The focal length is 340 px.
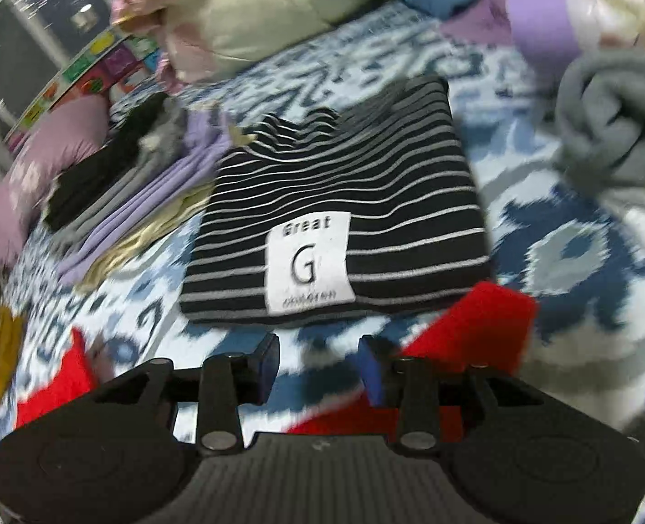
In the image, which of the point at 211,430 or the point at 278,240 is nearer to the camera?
the point at 211,430

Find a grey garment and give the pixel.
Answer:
(619,109)

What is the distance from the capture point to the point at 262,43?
23.23 inches

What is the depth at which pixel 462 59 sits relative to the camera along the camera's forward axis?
30.7 cm

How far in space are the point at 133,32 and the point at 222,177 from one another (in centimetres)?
67.7

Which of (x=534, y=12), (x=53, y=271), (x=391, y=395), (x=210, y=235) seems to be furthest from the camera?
(x=53, y=271)

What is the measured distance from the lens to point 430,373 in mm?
86

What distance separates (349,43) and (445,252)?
0.495 metres

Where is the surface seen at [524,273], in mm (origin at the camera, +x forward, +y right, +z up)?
(151, 103, -6)

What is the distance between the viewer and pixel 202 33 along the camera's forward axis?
550 millimetres

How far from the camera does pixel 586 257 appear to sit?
5.40 inches

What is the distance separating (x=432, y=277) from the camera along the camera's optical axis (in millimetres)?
140

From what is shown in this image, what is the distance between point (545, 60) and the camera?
120 mm

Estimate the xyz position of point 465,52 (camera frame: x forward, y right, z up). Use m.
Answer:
(0.314, 0.167, 0.243)

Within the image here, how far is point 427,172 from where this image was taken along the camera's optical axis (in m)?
0.162

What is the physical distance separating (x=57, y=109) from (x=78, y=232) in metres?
1.313

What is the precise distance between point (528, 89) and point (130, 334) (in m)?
0.423

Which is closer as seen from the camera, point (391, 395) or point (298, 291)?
point (391, 395)
